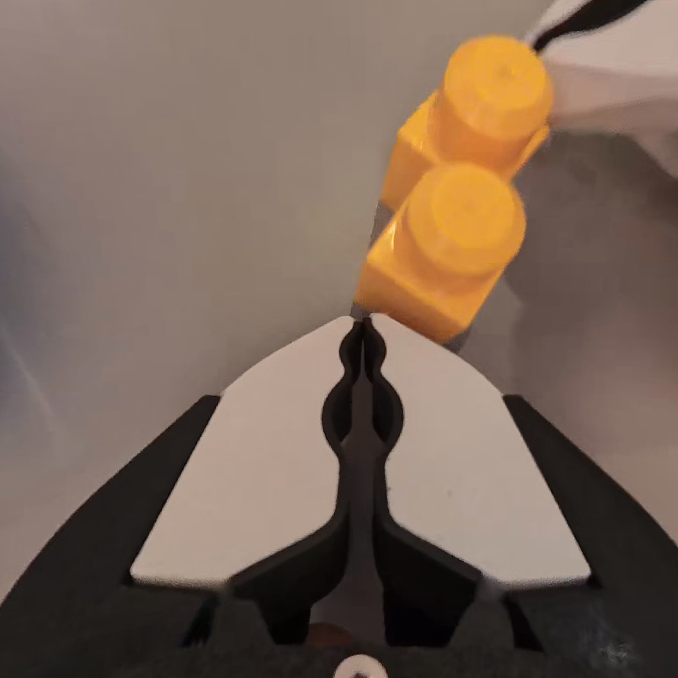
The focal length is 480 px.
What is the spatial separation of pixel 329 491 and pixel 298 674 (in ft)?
0.09

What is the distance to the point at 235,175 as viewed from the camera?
164 mm

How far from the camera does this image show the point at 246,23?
0.18 m

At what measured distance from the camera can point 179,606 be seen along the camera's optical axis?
2.38 inches

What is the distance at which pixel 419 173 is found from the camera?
0.13m

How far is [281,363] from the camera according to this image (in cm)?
10.6

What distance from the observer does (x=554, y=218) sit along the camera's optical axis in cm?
16.7

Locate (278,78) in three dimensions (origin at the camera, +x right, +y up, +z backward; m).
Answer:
(-0.020, 0.091, -0.172)

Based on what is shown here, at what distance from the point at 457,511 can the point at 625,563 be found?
23mm

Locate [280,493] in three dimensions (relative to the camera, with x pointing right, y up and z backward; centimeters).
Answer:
(-0.9, -2.4, -7.5)

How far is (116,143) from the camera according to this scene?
0.16m

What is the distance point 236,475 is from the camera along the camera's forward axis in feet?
0.26

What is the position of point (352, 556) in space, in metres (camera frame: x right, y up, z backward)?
(0.005, -0.066, -0.142)

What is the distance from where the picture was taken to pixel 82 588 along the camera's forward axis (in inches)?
2.48
